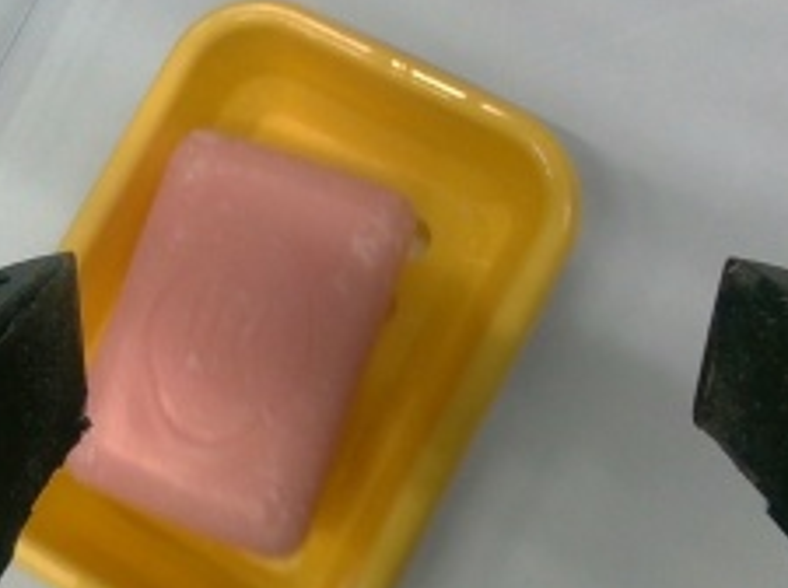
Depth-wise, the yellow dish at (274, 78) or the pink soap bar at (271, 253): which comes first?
Closer: the pink soap bar
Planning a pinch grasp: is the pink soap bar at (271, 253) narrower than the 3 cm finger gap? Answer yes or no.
No
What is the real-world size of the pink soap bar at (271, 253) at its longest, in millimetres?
74 mm or so.
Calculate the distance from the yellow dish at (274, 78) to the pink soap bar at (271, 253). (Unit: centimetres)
Best guess: 4.9 cm.
